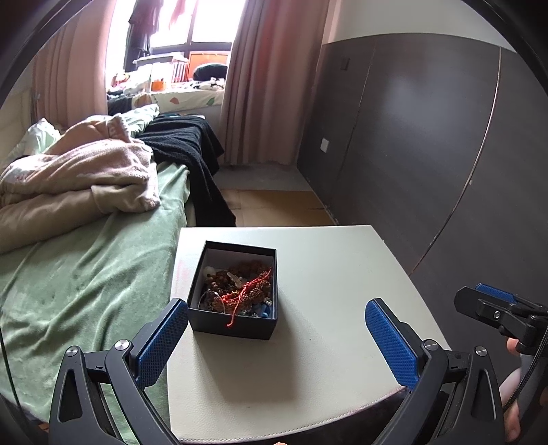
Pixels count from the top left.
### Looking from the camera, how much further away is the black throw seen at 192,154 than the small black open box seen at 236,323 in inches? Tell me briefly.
Roughly 17.4 inches.

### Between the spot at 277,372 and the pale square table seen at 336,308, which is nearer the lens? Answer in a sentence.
The nearer one is the spot at 277,372.

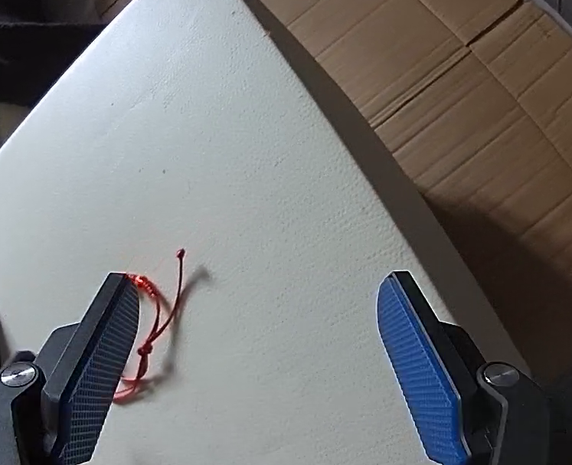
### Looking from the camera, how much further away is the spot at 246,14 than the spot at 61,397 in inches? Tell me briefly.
Roughly 6.4 inches.

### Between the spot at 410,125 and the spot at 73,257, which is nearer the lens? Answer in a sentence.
The nearer one is the spot at 73,257.

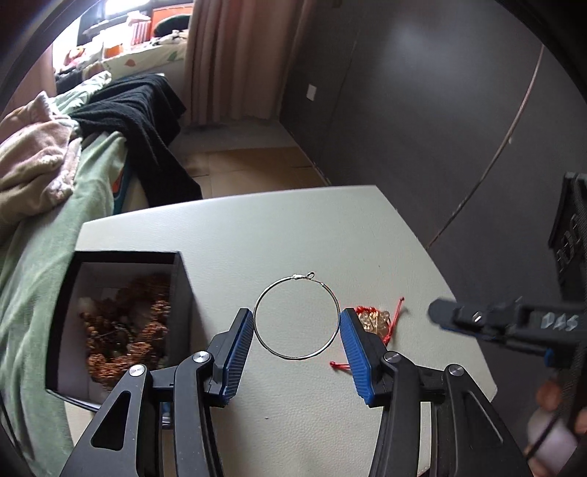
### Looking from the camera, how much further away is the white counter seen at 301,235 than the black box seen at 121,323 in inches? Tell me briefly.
Roughly 4.6 inches.

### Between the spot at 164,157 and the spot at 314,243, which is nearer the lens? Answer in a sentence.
The nearer one is the spot at 314,243.

